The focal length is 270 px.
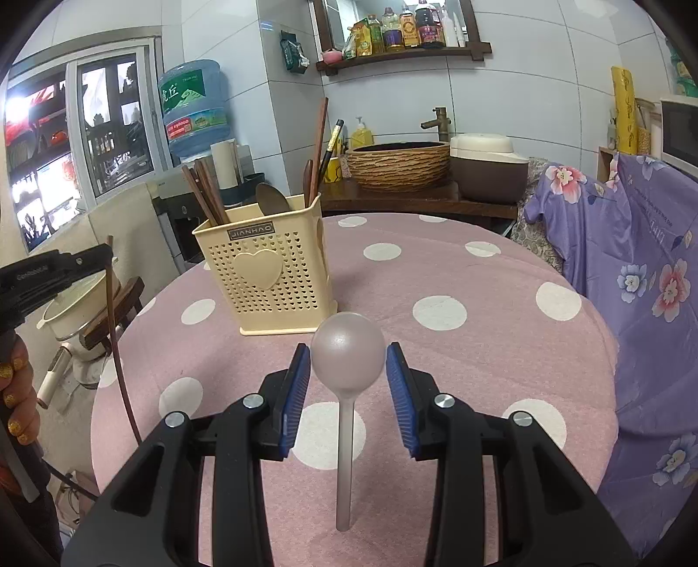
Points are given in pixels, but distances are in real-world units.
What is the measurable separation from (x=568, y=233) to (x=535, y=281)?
1.229ft

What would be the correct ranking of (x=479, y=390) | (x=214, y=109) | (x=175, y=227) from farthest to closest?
(x=175, y=227)
(x=214, y=109)
(x=479, y=390)

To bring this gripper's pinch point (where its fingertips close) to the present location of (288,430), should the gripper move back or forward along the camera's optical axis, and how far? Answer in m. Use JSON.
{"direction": "back", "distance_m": 0.056}

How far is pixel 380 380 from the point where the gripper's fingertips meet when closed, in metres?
0.144

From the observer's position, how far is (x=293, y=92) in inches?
34.93

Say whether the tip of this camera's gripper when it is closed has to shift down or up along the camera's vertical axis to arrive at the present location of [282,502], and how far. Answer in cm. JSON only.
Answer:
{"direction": "down", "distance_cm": 13.9}

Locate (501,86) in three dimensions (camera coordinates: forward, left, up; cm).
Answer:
(74.4, -63.4, 80.8)

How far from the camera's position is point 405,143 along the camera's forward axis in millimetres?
999

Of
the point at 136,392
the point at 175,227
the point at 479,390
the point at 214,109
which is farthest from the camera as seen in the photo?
the point at 175,227

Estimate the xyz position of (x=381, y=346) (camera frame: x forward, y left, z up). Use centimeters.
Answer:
(12.8, -1.6, -3.1)

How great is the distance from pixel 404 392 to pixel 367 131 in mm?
1224

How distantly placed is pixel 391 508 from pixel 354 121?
1.334 m

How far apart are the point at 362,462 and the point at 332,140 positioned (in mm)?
322

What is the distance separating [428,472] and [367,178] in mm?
827

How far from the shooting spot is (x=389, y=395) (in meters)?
0.238

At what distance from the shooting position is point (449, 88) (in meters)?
0.851

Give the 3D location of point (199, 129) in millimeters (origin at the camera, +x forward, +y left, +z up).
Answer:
(750, 538, 556)

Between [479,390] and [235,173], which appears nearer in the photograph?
[479,390]

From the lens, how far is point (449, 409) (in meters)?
0.072

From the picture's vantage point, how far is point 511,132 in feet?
2.774

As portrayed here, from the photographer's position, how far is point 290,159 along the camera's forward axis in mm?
964

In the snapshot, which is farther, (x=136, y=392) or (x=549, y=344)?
(x=136, y=392)

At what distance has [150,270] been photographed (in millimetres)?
923

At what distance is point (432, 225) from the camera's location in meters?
0.566

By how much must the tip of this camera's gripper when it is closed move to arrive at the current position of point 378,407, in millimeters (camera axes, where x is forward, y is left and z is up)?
(100, -27, -80)

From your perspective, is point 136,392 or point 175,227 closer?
point 136,392

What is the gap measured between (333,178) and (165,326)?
3.139ft
